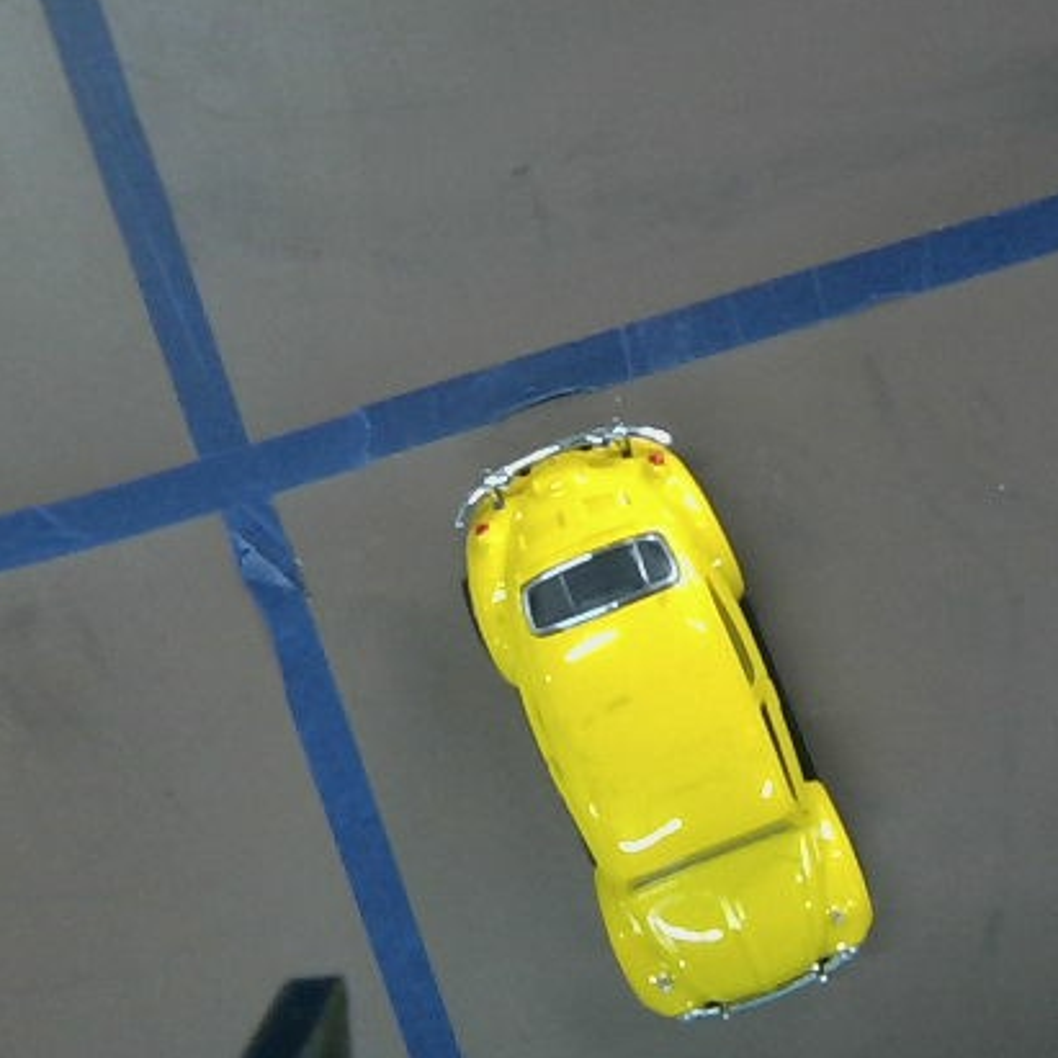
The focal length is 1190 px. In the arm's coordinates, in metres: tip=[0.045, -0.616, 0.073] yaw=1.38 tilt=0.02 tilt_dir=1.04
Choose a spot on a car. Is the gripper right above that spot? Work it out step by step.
Car: pixel (603, 580)
Where the gripper would land: (683, 880)
Error right in the image: about -0.013 m
Error up in the image: about 0.052 m
Image right, in the arm's axes = (cos(yaw), sin(yaw)) = (cos(1.38), sin(1.38)) = (0.190, 0.982)
Image up, in the arm's axes = (-sin(yaw), cos(yaw)) = (-0.982, 0.190)
Move = error right * image right + error up * image up = -0.013 * (0.190, 0.982) + 0.052 * (-0.982, 0.190) = (-0.054, -0.003) m
Goal = tip + move = (0.045, -0.616) + (-0.054, -0.003) = (-0.009, -0.619) m
Length of the move = sqrt((-0.054)^2 + (-0.003)^2) = 0.054 m
Lined up (within 0.02 m)? 0.054 >= 0.02, so no
